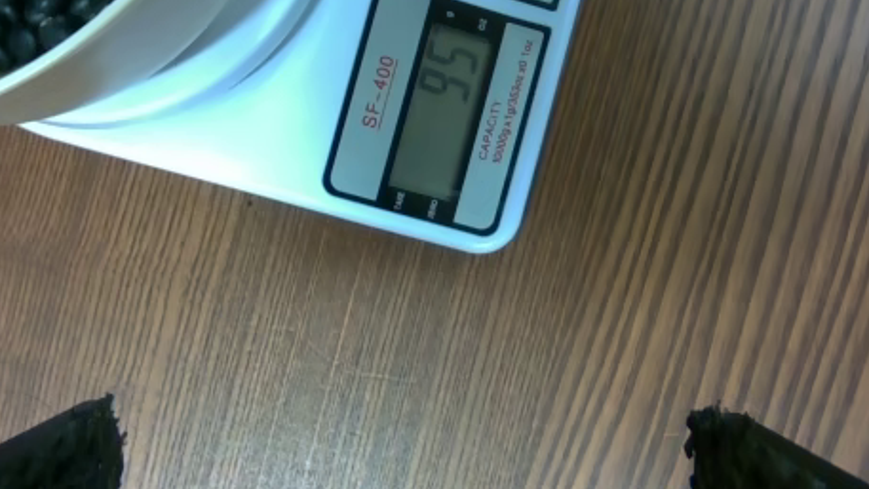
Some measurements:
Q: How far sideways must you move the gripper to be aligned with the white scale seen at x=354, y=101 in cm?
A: left 2.0 cm
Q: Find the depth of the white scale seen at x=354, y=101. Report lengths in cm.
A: 18.6 cm
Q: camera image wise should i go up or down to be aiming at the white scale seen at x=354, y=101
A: up
